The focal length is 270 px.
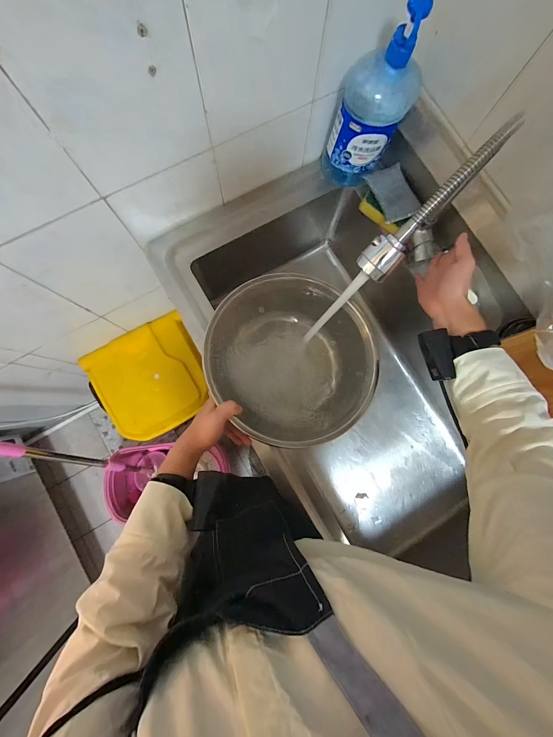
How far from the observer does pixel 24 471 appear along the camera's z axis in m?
0.97

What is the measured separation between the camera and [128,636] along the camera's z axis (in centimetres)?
24.0

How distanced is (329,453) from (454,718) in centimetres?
59.6

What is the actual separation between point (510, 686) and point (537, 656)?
0.02 meters

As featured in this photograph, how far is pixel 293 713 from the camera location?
159mm

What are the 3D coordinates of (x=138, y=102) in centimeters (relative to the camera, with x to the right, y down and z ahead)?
(-17.7, -34.1, 34.1)

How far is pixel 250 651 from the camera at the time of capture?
0.20m

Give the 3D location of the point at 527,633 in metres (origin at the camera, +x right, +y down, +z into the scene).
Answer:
(0.147, 0.156, 0.156)

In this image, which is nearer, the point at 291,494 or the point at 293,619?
the point at 293,619

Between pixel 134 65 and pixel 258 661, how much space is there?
1.951ft

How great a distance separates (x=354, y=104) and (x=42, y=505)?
1450 millimetres

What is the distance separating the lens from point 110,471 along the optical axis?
0.92m

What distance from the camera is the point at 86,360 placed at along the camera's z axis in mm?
802

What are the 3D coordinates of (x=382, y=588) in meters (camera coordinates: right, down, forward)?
(0.084, 0.175, 0.211)

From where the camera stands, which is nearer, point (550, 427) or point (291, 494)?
point (550, 427)

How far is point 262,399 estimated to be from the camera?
45.7cm

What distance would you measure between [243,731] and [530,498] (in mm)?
277

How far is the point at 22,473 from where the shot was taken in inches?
37.69

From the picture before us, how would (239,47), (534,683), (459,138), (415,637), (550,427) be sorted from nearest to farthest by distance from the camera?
(534,683)
(415,637)
(550,427)
(239,47)
(459,138)

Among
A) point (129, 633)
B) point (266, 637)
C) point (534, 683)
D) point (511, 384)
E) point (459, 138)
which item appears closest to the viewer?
point (534, 683)

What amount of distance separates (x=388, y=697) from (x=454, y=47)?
777 millimetres

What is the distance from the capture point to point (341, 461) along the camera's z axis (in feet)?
2.39

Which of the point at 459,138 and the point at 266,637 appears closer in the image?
the point at 266,637
